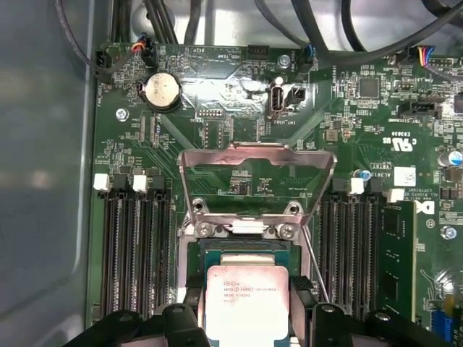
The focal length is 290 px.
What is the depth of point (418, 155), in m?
0.171
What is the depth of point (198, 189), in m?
0.168
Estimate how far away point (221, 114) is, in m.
0.170
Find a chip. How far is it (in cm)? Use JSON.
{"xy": [369, 84], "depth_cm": 17.2}
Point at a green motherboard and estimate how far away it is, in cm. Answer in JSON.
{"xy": [386, 115], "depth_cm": 17.2}
